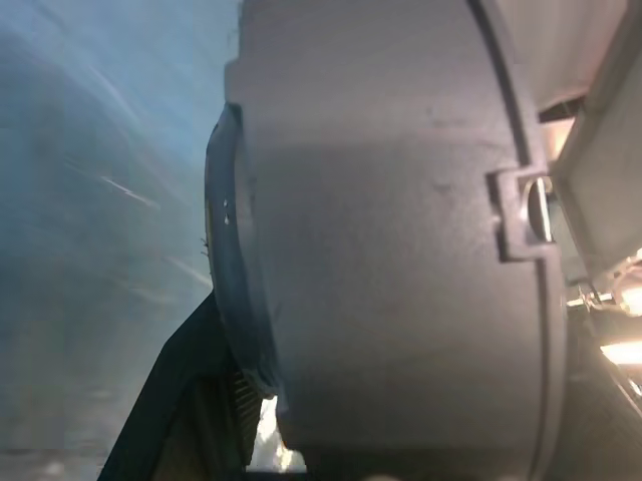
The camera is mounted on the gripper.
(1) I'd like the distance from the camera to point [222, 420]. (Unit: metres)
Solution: 0.066 metres.
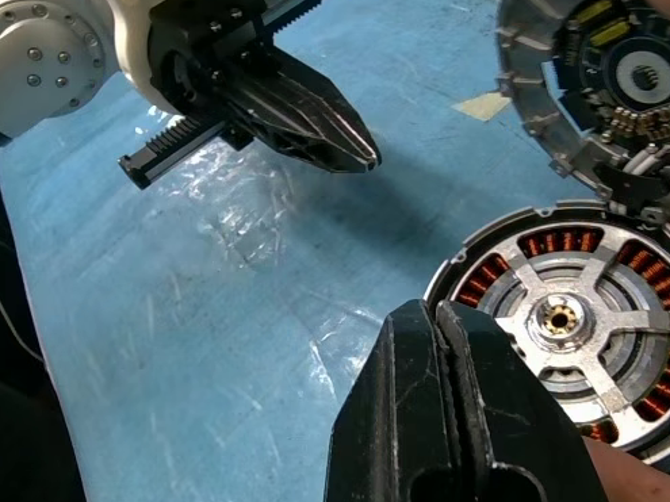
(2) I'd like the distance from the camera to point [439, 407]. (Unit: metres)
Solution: 0.065 metres.
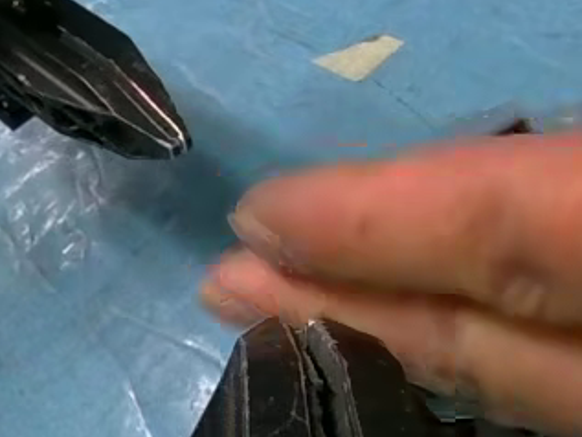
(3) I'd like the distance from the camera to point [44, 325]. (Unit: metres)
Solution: 0.263 metres.
